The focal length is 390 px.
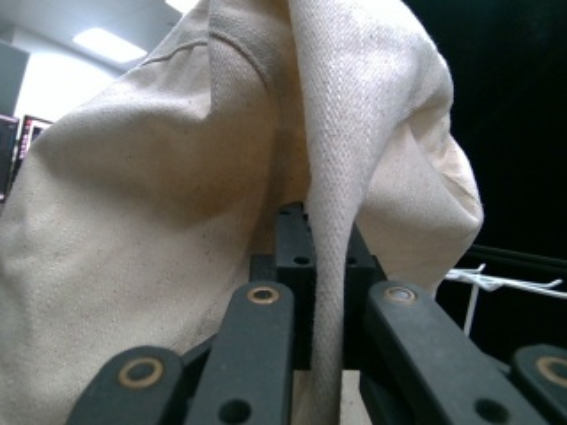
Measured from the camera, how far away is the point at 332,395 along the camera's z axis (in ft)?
0.263

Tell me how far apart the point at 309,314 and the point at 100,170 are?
81 mm

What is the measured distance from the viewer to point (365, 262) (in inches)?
3.26

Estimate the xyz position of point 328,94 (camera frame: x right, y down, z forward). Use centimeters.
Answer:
(1.0, -2.7, 8.9)

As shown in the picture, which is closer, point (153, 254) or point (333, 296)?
point (333, 296)

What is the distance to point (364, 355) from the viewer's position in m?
0.081

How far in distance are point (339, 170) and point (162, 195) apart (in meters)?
0.066

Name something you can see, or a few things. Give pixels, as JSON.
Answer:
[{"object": "cloth", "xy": [248, 177]}]

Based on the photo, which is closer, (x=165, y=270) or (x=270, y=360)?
(x=270, y=360)

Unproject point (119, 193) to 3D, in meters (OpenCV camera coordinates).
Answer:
(-0.054, -0.006, 0.124)

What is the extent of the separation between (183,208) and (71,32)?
444.5 centimetres

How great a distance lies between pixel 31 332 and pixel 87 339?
0.045 feet

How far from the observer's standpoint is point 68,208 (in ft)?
0.389

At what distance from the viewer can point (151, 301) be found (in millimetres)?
114

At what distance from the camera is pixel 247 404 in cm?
5.0

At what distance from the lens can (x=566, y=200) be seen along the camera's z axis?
120.1cm

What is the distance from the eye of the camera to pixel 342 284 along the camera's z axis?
0.083m

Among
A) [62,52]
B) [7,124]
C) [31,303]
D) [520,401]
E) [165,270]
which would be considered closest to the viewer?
[520,401]
